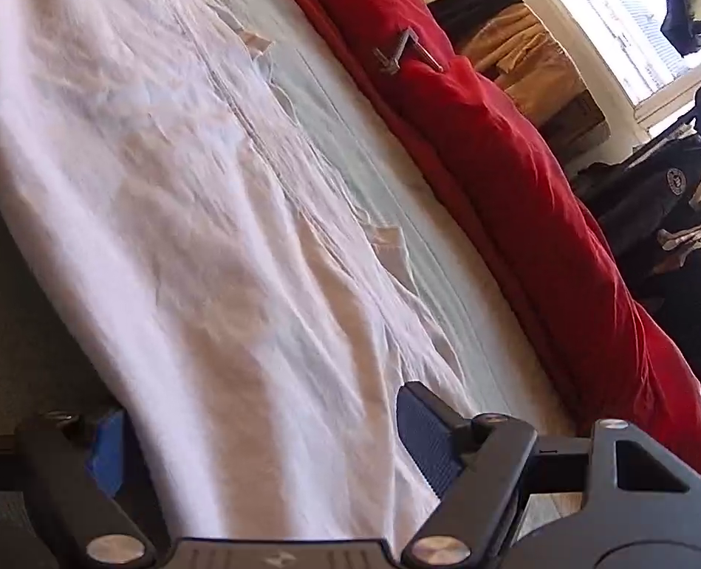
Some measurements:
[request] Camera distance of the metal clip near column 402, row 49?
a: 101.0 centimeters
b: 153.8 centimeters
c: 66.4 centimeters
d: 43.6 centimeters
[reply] c
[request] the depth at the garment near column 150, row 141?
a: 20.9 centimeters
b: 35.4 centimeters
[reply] a
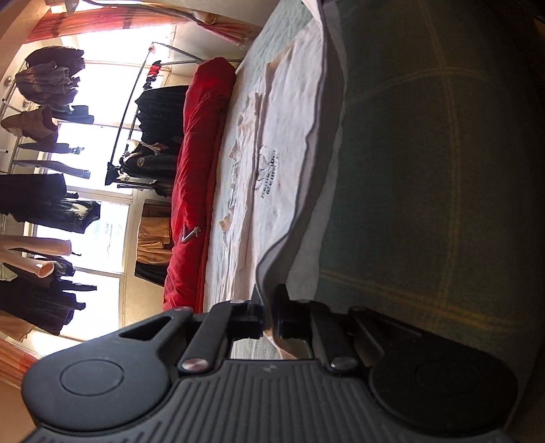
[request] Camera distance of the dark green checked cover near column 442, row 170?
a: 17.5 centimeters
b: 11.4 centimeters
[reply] b
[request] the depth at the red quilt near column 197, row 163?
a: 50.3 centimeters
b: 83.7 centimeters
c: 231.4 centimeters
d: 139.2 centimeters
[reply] b
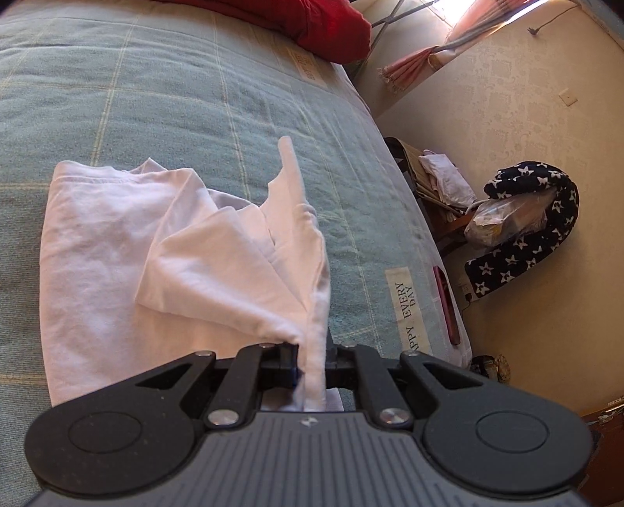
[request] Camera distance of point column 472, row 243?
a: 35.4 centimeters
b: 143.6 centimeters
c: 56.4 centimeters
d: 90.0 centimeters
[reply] d
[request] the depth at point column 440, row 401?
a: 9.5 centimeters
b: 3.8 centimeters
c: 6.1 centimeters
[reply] c
